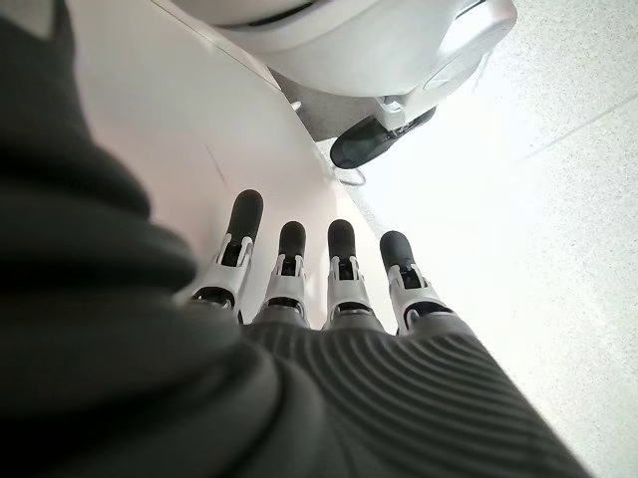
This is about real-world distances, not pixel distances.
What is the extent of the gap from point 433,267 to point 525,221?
0.496ft

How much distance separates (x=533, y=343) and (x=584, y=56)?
0.436 m

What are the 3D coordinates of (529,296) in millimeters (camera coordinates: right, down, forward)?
(383, 89, 482)

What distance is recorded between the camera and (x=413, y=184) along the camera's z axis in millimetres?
495

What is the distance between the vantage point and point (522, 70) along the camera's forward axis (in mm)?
421

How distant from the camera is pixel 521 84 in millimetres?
425

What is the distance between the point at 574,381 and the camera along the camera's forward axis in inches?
19.16

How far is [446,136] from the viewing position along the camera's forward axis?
0.467 m

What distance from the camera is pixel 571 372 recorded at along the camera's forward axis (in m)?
0.486

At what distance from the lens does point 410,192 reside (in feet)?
1.639

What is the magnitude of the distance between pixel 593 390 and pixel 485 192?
37.9 centimetres

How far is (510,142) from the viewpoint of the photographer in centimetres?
44.5

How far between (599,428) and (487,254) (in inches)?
14.25

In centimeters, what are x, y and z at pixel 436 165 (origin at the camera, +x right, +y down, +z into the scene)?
(22.9, -12.2, 48.0)

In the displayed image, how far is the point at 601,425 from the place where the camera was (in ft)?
1.594

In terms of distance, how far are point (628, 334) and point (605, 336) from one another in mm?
32

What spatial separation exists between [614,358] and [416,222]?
0.378 metres

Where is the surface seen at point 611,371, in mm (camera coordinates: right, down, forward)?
(514, 212, 467)
